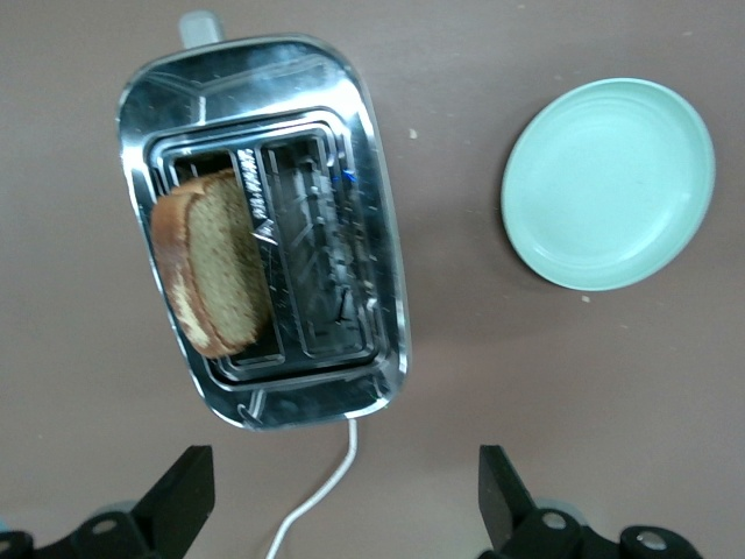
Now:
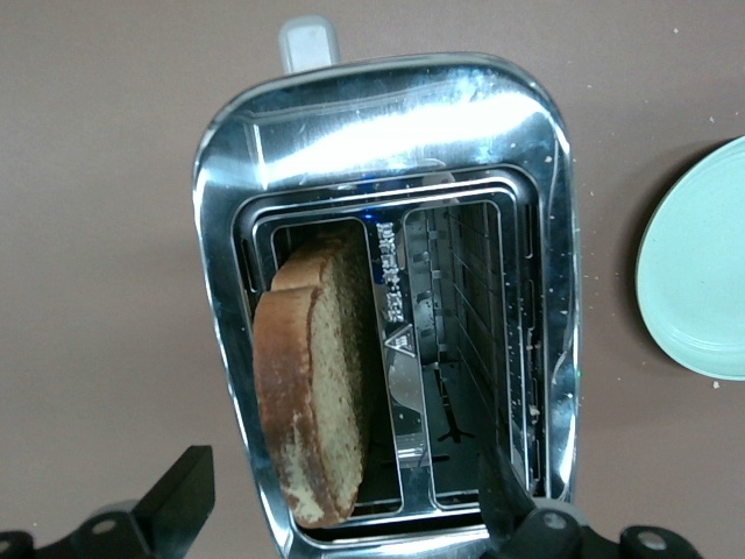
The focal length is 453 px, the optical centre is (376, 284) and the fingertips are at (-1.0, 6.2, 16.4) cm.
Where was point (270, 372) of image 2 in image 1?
[161, 239]
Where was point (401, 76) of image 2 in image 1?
[242, 51]
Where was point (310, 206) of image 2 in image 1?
[196, 142]
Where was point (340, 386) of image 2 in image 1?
[227, 266]
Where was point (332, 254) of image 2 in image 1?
[220, 178]
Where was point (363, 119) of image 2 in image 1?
[221, 80]
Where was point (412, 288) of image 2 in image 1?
[270, 196]
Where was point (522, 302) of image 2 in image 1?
[348, 204]
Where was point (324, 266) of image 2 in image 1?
[209, 183]
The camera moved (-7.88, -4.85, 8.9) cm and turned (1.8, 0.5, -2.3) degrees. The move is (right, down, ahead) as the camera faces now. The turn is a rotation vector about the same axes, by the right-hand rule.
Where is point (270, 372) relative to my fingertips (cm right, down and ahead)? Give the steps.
Match in image 1: (161, 239)
Lens distortion: small
Corrected for the turn = (161, 239) rotated by (-1.8, -0.5, 2.3) degrees = (158, 244)
Shift in y = 244 - 372 = -128 px
Pixels from centre = 244 - 284 = -40 px
Depth = (focal length × move down - pixels from centre × move ahead) / shift = (453 × (-4.85) - (-40) × 8.9) / (-128) = (-2197.05 - (-356)) / (-128) = -1841.05 / (-128) = 14.4 cm
Right of the camera = (x - centre x) × depth / focal length = (270 - 376) × 14.4 / 453 = -3.4 cm
Down from the camera = (y - centre y) × depth / focal length = (372 - 284) × 14.4 / 453 = 2.8 cm
Offset = (right, down, depth) - fingertips = (-3.4, 2.8, 14.4) - (-1.0, 6.2, 16.4) = (-2.4, -3.4, -2.0) cm
Is that point where the fingertips would close? no
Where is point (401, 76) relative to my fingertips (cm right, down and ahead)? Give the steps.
Match in image 1: (242, 51)
Lens distortion: small
Corrected for the turn = (242, 51) rotated by (-1.8, -0.5, 2.3) degrees = (249, 63)
Shift in x = 249 - 401 = -152 px
Pixels from centre = 249 - 376 = -127 px
Depth = (focal length × move right - pixels from centre × move ahead) / shift = (453 × (-7.88) - (-127) × 8.9) / (-152) = (-3569.64 - (-1130.3)) / (-152) = -2439.34 / (-152) = 16.0 cm
Right of the camera = (x - centre x) × depth / focal length = (401 - 376) × 16.0 / 453 = 0.9 cm
Down from the camera = (y - centre y) × depth / focal length = (76 - 284) × 16.0 / 453 = -7.3 cm
Offset = (right, down, depth) - fingertips = (0.9, -7.3, 16.0) - (-1.0, 6.2, 16.4) = (1.9, -13.5, -0.4) cm
Is that point where the fingertips would close? no
